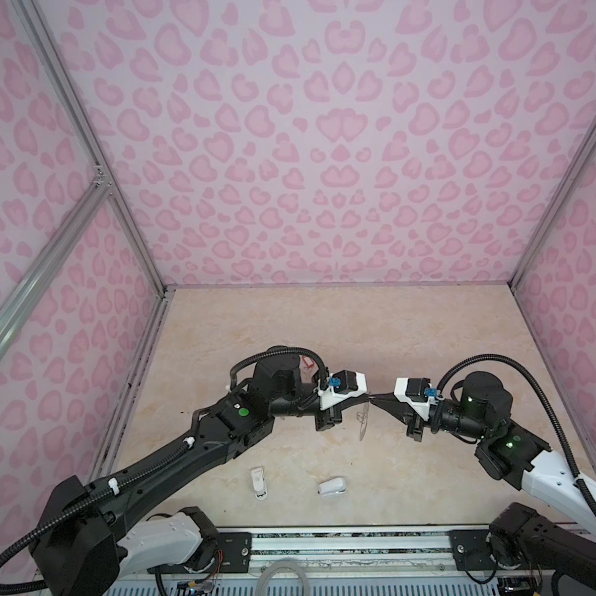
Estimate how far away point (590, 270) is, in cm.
94.2
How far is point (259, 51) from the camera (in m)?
0.771
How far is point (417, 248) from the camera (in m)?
1.150
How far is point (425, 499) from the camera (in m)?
0.818
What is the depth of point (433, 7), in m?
0.724
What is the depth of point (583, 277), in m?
0.967
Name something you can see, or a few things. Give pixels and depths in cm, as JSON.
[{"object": "aluminium frame post", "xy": [53, 57], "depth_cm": 74.0}, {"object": "aluminium diagonal frame bar", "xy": [0, 319], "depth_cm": 63.7}, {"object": "aluminium base rail", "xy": [230, 559], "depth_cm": 73.9}]
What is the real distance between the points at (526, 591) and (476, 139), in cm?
99.0
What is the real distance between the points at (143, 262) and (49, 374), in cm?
47.2
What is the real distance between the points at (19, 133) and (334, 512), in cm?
98.1
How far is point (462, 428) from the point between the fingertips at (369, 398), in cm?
16.5
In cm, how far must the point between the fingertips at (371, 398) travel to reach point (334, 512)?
29.3
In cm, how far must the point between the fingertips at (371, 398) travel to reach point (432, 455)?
30.1
